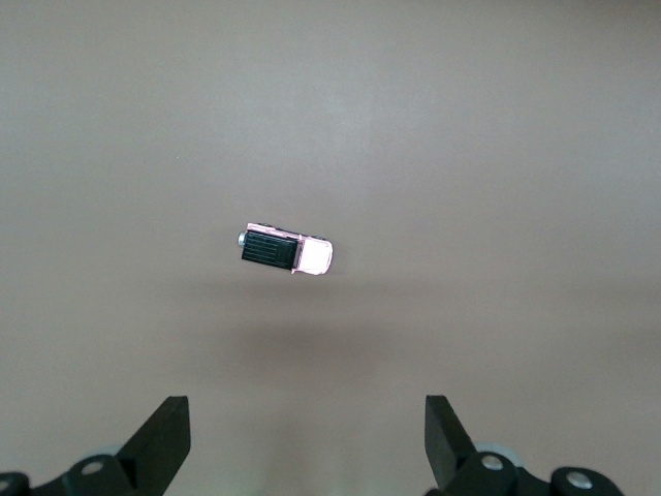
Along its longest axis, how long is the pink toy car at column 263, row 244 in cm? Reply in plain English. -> Probably 13.0 centimeters.
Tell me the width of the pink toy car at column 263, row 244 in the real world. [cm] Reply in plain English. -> Approximately 5.0 centimeters.
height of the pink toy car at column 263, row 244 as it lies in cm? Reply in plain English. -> I'd say 4.9 centimeters.
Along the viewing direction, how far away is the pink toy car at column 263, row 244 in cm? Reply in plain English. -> It's 53.9 centimeters away.
